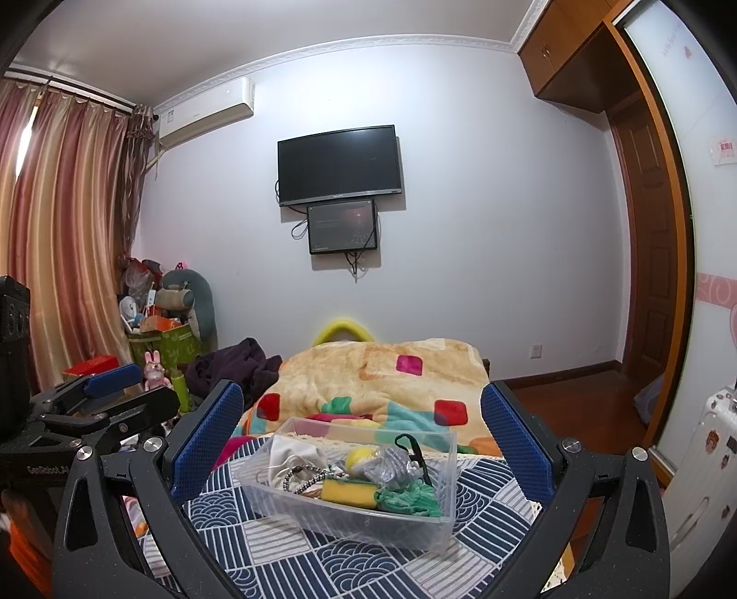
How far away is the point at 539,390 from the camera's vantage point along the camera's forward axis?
5.208ft

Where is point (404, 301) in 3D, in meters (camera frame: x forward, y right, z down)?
(1.660, 0.256, -0.030)

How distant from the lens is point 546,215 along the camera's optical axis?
1461 mm

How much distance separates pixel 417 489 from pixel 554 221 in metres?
1.84

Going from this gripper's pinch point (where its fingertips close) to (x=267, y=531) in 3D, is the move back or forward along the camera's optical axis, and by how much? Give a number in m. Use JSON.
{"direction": "forward", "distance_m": 0.127}

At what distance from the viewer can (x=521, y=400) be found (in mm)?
1534

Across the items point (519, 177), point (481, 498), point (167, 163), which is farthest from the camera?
point (167, 163)

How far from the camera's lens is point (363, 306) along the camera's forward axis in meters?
1.69

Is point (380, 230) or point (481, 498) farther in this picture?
point (380, 230)

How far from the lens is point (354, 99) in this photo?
1.46 metres

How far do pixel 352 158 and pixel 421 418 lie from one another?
1404 millimetres

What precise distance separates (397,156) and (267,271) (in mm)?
1046

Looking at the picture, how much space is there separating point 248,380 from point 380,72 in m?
1.93

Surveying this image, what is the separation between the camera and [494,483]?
0.983ft

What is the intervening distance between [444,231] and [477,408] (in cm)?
115.9

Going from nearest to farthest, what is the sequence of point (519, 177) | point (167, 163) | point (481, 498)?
point (481, 498)
point (519, 177)
point (167, 163)

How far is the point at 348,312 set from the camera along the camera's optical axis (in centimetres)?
170.7

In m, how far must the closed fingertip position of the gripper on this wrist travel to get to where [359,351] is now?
0.84

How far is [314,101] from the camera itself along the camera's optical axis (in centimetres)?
148.8

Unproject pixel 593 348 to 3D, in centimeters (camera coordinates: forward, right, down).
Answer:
(157.1, 172.1, 31.0)

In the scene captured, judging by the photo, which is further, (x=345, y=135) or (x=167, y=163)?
(x=167, y=163)

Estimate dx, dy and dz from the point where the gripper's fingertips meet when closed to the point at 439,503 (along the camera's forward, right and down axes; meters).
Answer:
(0.115, 0.084, 0.175)

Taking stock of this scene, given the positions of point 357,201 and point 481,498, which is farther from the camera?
point 357,201

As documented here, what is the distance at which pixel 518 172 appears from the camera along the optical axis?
143.4 cm

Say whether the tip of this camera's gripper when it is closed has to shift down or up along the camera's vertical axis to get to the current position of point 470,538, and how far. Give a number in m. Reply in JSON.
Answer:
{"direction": "down", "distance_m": 0.231}

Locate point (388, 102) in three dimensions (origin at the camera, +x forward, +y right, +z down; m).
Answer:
(1.446, 0.172, -1.278)

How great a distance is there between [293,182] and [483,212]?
1.14 m
